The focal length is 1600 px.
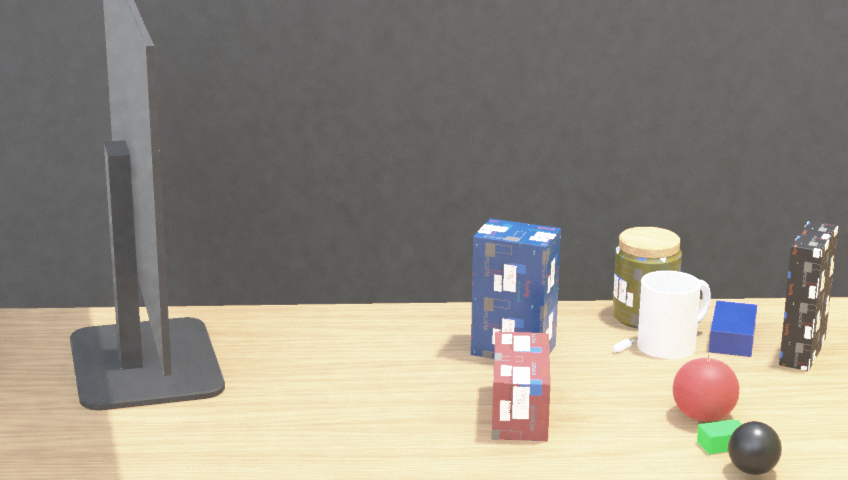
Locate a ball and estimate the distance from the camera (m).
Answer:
(754, 448), 1.689 m

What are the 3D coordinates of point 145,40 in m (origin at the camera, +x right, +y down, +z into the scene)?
(-0.269, -0.193, 1.543)

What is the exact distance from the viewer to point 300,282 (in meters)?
2.394

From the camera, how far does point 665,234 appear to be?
206.7 cm

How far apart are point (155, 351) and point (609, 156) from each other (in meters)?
0.759

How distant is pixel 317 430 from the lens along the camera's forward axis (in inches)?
71.00

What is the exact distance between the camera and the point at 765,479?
171.1 centimetres

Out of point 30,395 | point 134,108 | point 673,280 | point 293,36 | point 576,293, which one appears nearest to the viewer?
point 134,108

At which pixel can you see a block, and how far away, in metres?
[733,328], 1.999 metres

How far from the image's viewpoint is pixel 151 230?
1.648m

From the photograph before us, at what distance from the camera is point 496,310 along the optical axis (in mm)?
1955

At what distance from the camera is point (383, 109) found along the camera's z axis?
7.552 ft

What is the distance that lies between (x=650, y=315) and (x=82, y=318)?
2.402 feet

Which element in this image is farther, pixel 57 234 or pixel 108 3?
pixel 57 234

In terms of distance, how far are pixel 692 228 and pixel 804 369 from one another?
47.7 cm

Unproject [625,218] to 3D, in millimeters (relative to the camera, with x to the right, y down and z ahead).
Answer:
(301, -32, 2385)

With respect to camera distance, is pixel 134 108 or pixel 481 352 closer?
pixel 134 108

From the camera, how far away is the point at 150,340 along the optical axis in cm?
199.7

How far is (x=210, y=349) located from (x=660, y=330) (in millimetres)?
556
